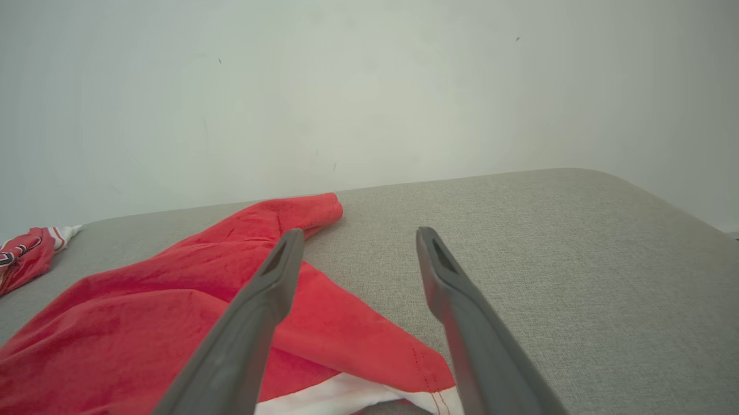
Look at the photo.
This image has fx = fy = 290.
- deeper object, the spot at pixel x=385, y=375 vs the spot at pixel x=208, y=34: The spot at pixel x=208, y=34.
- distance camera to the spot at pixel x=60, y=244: 0.438 meters.
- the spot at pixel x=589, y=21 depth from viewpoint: 0.499 meters.
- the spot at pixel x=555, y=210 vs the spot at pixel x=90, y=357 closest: The spot at pixel x=90, y=357.
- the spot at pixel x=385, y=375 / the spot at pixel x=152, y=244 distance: 0.397 meters.
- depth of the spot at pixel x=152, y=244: 0.395 meters.
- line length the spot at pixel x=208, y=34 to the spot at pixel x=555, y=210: 0.694 meters.
